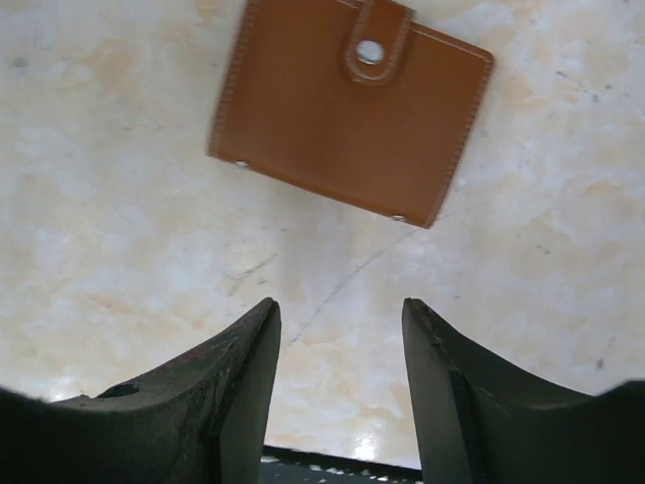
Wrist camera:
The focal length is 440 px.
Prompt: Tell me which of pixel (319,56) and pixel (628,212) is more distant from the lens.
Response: pixel (628,212)

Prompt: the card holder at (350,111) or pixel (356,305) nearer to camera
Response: card holder at (350,111)

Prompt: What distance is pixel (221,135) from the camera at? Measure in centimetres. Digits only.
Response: 19.0

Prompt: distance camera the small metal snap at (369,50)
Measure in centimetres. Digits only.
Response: 17.9

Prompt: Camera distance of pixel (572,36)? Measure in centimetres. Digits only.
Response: 18.8

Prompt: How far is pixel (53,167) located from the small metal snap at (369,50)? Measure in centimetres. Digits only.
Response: 15.0

